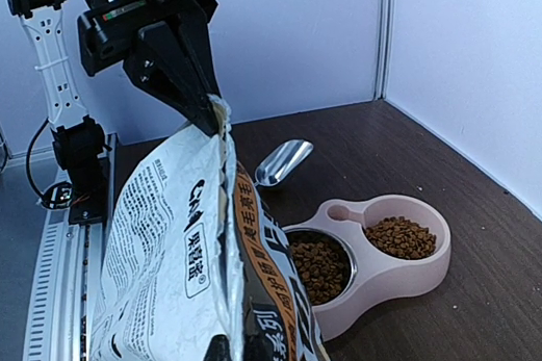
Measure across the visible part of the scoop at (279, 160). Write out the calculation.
True size ~ 4.9 cm
Opposite edges: (271, 152), (290, 172)
Apparent size = sqrt((290 - 271)**2 + (172 - 152)**2) = 28 px
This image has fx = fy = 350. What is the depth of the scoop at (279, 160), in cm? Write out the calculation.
Depth = focal length * true size / apparent size = 350 * 4.9 / 28 = 61.3 cm
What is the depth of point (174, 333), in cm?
13.9
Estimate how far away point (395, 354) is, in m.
0.328
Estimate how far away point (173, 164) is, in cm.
25.6
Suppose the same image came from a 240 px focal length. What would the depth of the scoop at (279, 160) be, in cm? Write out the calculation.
Depth = focal length * true size / apparent size = 240 * 4.9 / 28 = 42.0 cm
